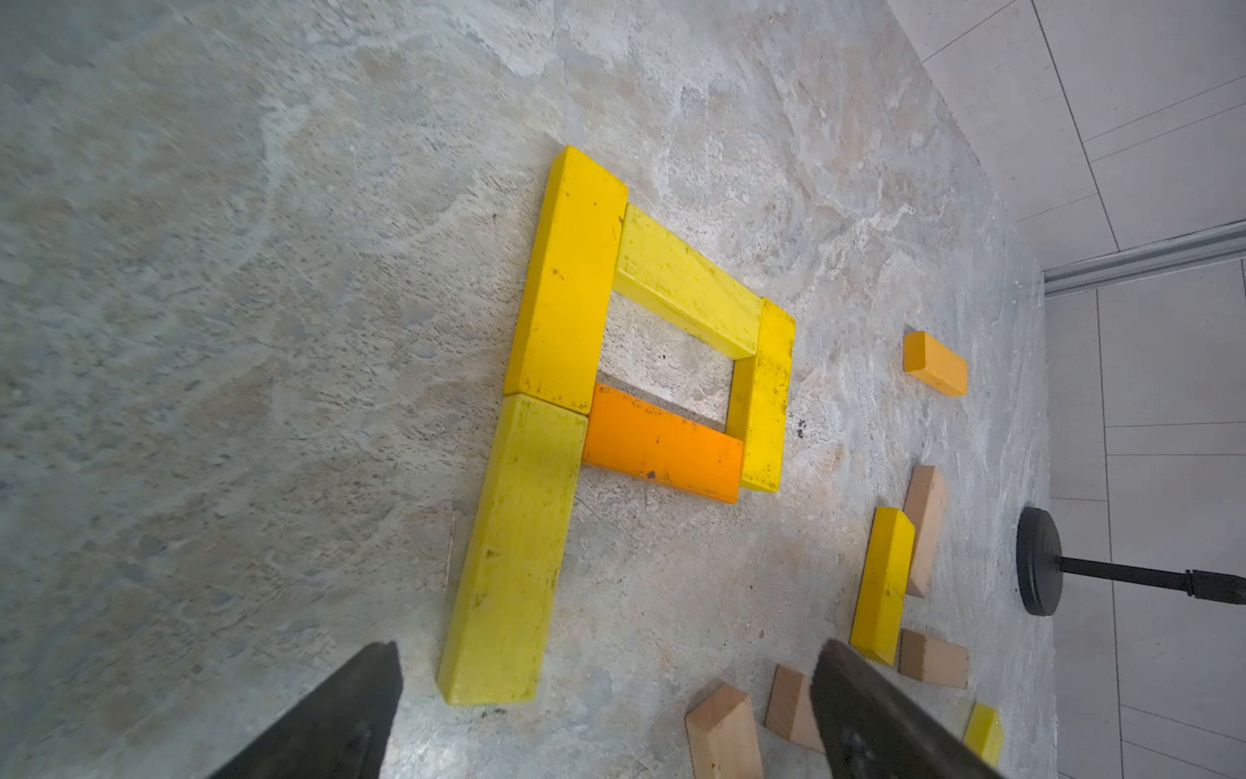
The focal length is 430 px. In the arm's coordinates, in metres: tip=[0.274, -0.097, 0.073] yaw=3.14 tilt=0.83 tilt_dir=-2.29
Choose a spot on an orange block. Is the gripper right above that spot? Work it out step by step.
Orange block: pixel (664, 452)
Where the gripper would land: (514, 602)
Gap right in the image ≈ 0.061 m
Gap up in the image ≈ 0.043 m
Image right, in the arm's axes = (cos(yaw), sin(yaw)) = (cos(3.14), sin(3.14)) = (-1.000, 0.002)
Image up, in the arm's axes = (-sin(yaw), cos(yaw)) = (-0.002, -1.000)
Move = gap right · image right + gap up · image up = 0.061 · (-1.000, 0.002) + 0.043 · (-0.002, -1.000) = (-0.061, -0.043) m
Target = tip + move = (0.274, -0.097) + (-0.061, -0.043) = (0.213, -0.140) m
Length of the move = √((-0.061)² + (-0.043)²) = 0.075 m
Lined up (within 0.02 m)? 0.075 ≥ 0.02, so no
